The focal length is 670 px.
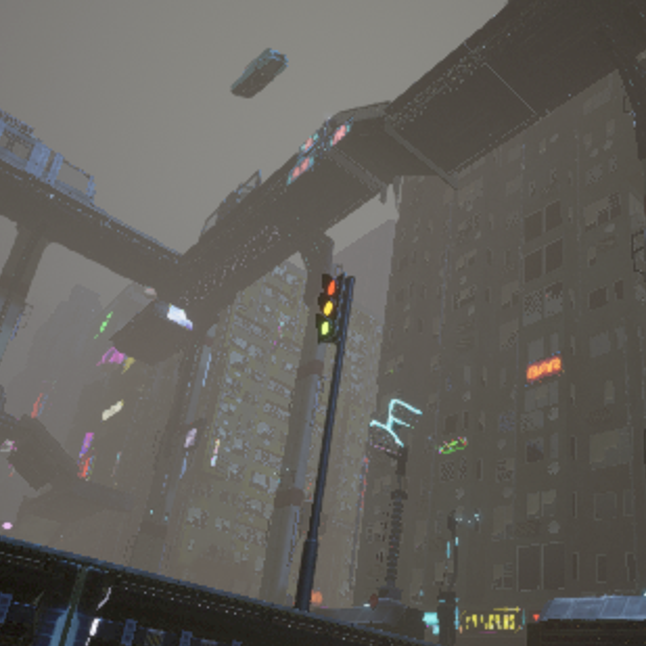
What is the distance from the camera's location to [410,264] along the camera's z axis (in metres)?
51.0

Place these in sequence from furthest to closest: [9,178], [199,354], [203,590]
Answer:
[199,354] → [9,178] → [203,590]

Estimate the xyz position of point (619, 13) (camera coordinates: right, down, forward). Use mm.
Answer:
(12538, -12767, 30000)

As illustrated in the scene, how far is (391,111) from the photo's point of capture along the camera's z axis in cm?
3693

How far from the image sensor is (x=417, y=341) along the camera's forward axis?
1845 inches

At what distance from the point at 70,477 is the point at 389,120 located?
146 ft

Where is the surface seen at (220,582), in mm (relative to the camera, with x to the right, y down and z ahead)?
(-10687, 27204, 66963)

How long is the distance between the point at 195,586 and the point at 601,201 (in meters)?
35.2

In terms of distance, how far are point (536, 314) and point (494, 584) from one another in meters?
15.3

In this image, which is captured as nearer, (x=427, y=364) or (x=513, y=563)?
(x=513, y=563)

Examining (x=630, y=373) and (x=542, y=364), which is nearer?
(x=630, y=373)

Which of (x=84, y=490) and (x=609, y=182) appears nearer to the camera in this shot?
(x=609, y=182)

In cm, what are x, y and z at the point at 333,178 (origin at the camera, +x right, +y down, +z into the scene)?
(72, -897, 4482)

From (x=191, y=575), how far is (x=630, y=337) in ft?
159

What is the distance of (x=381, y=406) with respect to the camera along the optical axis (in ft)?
151

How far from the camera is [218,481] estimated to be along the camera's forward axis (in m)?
70.3

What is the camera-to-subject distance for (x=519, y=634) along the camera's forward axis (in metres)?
31.1

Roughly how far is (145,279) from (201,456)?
2109 centimetres

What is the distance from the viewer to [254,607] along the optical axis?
16.1 m

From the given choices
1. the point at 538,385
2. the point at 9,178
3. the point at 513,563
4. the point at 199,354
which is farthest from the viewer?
the point at 199,354

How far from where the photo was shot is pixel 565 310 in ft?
120

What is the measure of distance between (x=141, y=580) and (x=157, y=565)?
4043 centimetres

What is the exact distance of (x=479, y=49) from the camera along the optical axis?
32817mm
